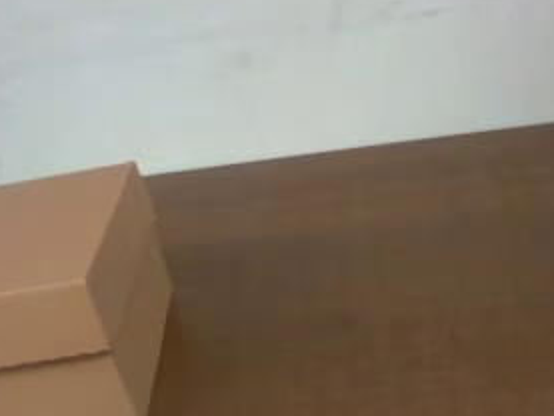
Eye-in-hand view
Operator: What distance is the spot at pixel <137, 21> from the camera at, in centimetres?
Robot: Roughly 58.9 centimetres.
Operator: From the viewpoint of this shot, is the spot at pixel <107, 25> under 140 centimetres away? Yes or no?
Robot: yes
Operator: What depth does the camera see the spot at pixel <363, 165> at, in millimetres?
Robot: It's about 591 millimetres away.
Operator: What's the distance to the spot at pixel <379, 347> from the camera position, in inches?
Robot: Close to 14.6 inches.
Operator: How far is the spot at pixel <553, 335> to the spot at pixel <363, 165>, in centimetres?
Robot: The distance is about 27.0 centimetres.
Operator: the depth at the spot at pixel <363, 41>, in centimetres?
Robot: About 58.3 centimetres from the camera.
